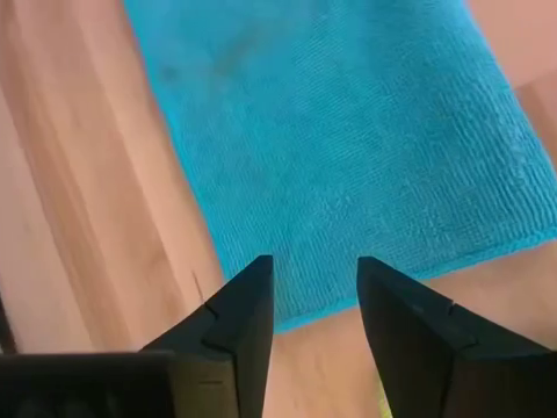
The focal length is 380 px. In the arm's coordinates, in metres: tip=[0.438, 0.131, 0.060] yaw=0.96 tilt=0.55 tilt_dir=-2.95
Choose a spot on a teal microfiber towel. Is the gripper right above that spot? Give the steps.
Teal microfiber towel: at (359, 150)
Spot straight below the gripper: (368, 251)
Error right in the image ≈ -0.005 m
Error up in the image ≈ 0.043 m
Image right, in the arm's axes = (cos(yaw), sin(yaw)) = (cos(0.96), sin(0.96)) = (0.574, 0.819)
Image up, in the arm's axes = (-sin(yaw), cos(yaw)) = (-0.819, 0.574)
Move = error right · image right + error up · image up = -0.005 · (0.574, 0.819) + 0.043 · (-0.819, 0.574) = (-0.038, 0.021) m
New position = tip + move = (0.438, 0.131) + (-0.038, 0.021) = (0.400, 0.152) m
Length of the move = √((-0.038)² + 0.021²) = 0.043 m
Lined up (within 0.02 m)? 0.043 ≥ 0.02, so no
